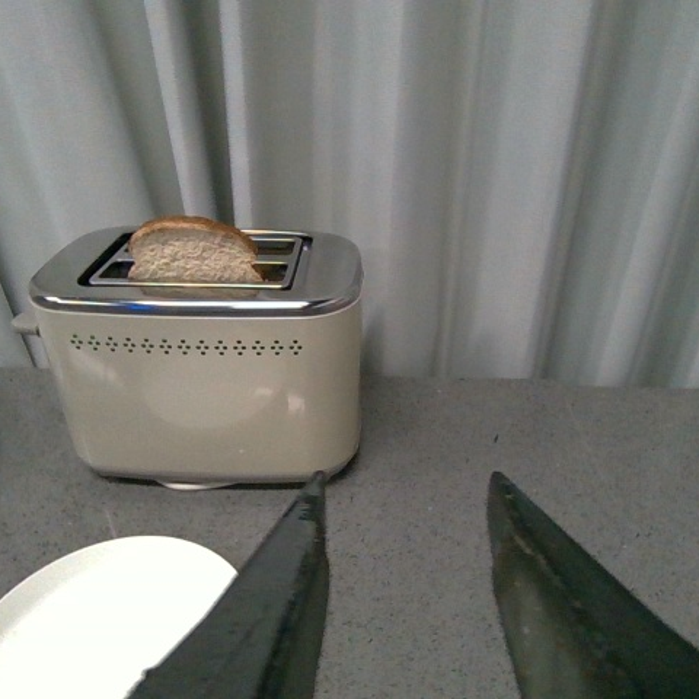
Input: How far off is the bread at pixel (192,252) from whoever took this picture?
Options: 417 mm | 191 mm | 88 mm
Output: 417 mm
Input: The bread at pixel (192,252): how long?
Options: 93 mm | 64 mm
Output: 93 mm
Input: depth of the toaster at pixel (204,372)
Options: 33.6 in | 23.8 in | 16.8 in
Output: 16.8 in
